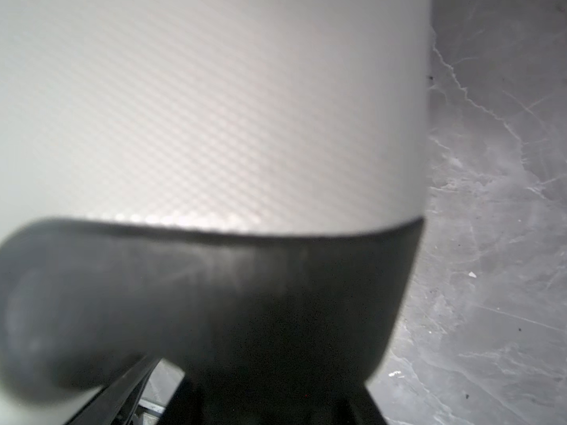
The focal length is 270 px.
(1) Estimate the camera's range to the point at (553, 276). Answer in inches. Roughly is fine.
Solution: 9
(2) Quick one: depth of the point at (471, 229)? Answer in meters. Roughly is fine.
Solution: 0.23
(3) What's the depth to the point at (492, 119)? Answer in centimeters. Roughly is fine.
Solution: 22
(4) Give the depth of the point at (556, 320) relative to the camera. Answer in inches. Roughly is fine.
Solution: 9
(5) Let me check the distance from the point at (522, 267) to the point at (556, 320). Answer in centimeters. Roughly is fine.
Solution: 5
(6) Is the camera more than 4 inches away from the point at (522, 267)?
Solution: Yes.
